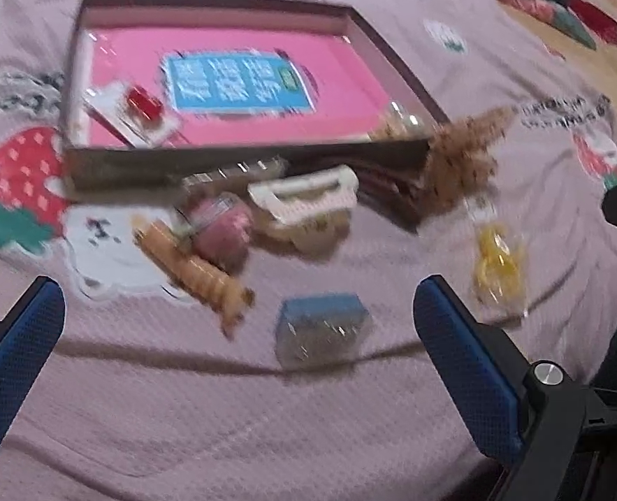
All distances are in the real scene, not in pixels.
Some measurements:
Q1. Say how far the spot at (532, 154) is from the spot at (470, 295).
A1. 0.22 metres

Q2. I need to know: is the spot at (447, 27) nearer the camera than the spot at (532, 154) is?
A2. no

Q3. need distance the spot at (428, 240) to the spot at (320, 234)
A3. 0.09 metres

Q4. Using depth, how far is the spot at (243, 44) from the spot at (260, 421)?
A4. 0.35 metres

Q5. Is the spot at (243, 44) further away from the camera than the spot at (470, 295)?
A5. yes

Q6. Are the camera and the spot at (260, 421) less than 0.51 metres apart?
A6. yes

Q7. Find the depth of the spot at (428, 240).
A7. 0.31 metres

